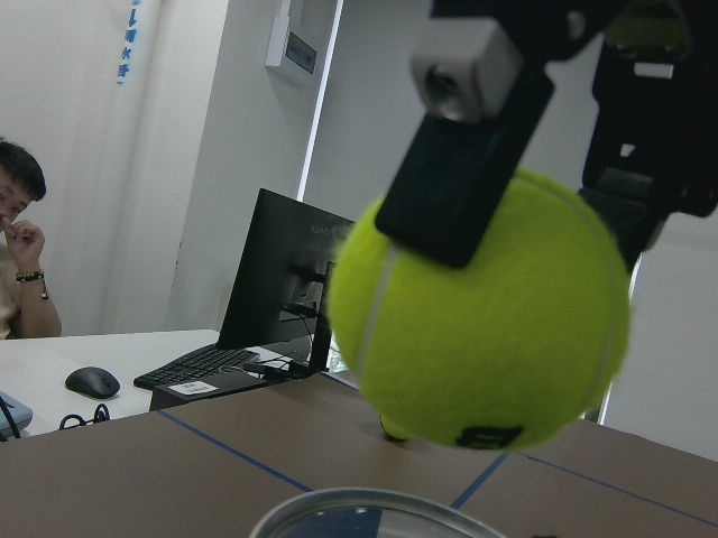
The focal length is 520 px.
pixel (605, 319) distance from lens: 10.8 cm
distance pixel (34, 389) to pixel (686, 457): 124.9 cm
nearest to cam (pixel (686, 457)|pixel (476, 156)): pixel (476, 156)
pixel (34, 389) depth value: 93.1 cm
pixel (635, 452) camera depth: 100.2 cm
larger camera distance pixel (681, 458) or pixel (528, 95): pixel (681, 458)
